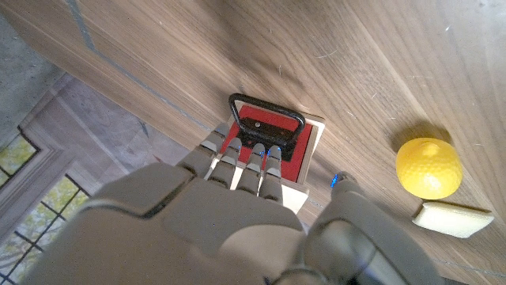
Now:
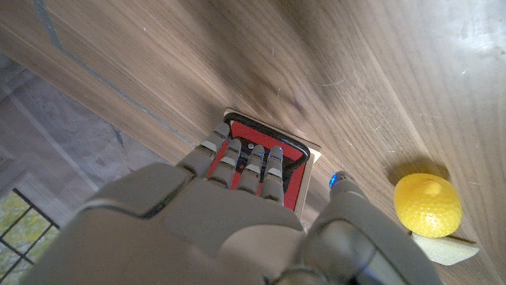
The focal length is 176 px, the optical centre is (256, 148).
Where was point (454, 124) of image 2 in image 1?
[447, 83]
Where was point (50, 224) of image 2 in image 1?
hidden
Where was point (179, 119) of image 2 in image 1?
[195, 105]
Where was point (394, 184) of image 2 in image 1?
[396, 152]
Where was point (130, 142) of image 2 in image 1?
[153, 132]
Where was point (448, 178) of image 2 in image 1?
[450, 141]
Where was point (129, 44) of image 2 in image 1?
[148, 39]
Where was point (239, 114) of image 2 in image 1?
[244, 94]
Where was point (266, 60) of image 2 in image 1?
[266, 39]
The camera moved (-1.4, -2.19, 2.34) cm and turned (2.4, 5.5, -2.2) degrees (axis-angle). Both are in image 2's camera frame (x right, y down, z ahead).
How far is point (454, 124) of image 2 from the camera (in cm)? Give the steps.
In image 1: (447, 83)
Lens distortion: small
With the camera's turn undone = (447, 83) rotated by (-2.4, -5.5, 2.2) degrees = (413, 103)
Disparity in x = 413 - 454 = -41 px
Pixels from centre = 413 - 256 = 157 px
Depth = (focal length * move right - pixels from centre * move ahead) / disparity = (176 * (-1.4) - 157 * 2.34) / (-41) = (-246.4 - 367.38) / (-41) = -613.78 / (-41) = 15.0 cm
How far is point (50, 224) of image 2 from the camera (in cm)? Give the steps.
In image 1: hidden, so can't triangulate
Estimated depth ~ 40.9 cm
